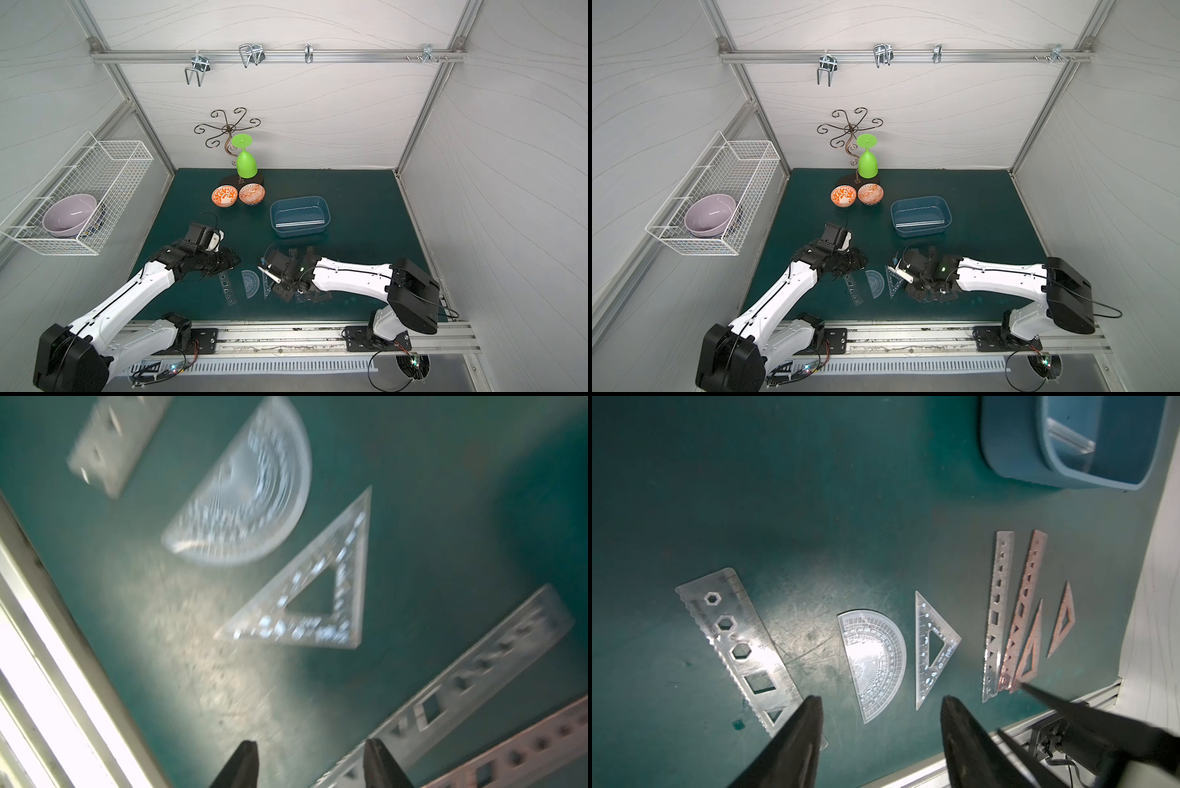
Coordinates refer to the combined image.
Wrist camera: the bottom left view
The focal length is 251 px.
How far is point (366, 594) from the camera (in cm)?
16.5
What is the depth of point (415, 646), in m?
0.167
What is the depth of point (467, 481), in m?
0.165
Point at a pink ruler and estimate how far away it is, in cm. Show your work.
Location: (502, 761)
Edge pixels: (517, 733), (542, 777)
Size in the image = sqrt((542 - 517)**2 + (777 - 733)**2) = 51 px
Physical size ~ 3.4 cm
Depth = focal length * physical size / size in the image = 251 * 3.4 / 51 = 16.7 cm
